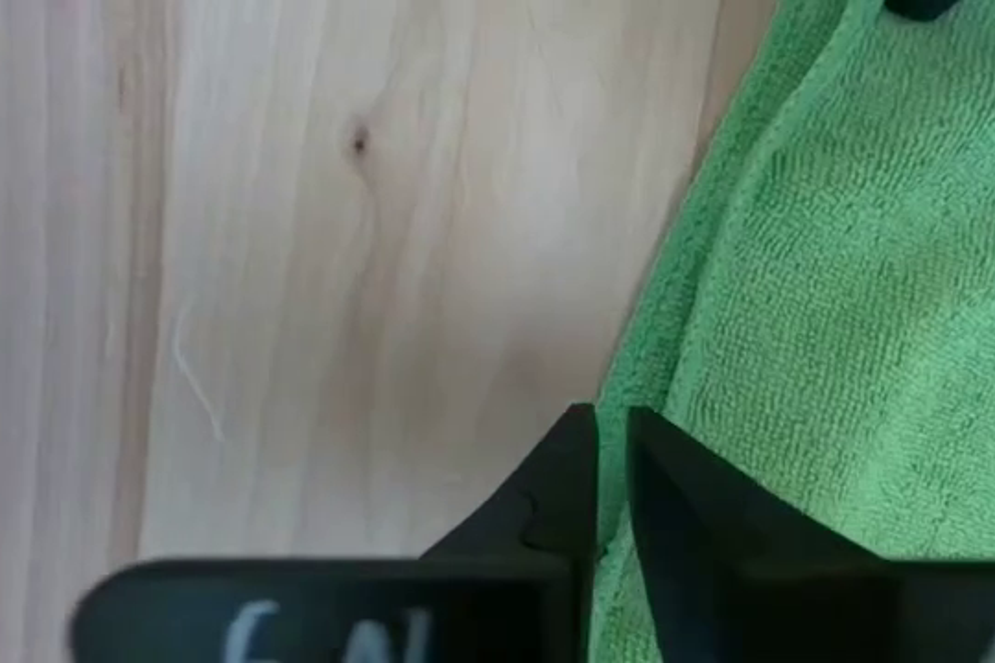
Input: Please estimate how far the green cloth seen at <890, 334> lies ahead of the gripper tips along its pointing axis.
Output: 19 millimetres.
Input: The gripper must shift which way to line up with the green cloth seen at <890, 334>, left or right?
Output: Right, judging by the image.
